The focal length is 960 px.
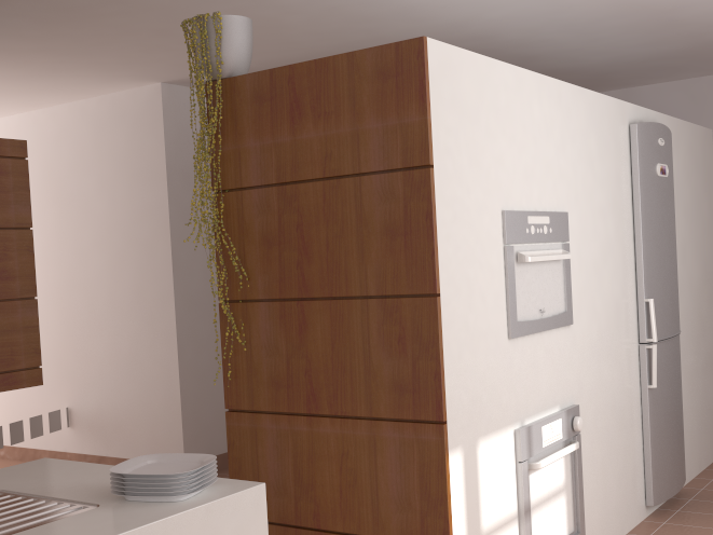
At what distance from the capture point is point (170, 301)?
19.5 ft

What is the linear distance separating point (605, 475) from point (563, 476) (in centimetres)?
53

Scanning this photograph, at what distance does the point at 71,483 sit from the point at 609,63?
16.3ft

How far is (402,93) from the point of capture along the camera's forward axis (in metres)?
3.04

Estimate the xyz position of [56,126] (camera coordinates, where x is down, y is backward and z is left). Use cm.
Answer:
(-96, -646, 205)

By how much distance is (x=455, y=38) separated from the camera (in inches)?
209

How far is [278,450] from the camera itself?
335 cm

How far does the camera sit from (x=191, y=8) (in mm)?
4303

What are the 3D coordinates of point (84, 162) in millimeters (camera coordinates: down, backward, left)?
(-705, -6323, 1819)

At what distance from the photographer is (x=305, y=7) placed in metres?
4.43

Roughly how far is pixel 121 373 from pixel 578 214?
3.40 metres

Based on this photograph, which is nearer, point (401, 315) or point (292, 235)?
point (401, 315)

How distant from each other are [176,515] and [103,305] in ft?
14.6

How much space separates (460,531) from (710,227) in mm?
3582

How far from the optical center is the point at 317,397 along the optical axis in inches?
128

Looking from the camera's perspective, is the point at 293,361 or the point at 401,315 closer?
the point at 401,315

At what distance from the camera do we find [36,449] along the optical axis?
6707 millimetres

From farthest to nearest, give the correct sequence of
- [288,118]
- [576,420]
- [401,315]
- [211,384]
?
[211,384], [576,420], [288,118], [401,315]

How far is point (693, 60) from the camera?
6.47 metres

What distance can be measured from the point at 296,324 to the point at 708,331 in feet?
11.2

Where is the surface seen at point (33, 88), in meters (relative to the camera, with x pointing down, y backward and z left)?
(-1.11, -5.84, 2.00)

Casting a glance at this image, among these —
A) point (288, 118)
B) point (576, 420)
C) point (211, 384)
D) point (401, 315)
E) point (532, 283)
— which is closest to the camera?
point (401, 315)
